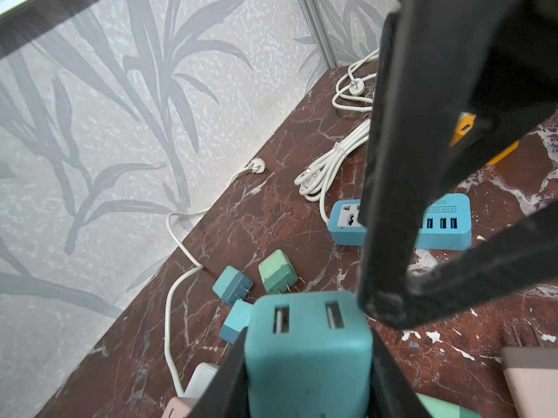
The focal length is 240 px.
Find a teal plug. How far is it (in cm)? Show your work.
Pixel: (307, 347)
Edges: (244, 354), (371, 354)
Apparent size = 371 - 244 = 127 px
Physical size: about 3.8 cm
Depth = focal length * physical size / apparent size = 240 * 3.8 / 127 = 7.2 cm
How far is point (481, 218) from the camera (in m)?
0.261
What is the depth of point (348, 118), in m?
0.502
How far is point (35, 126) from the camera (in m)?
0.361
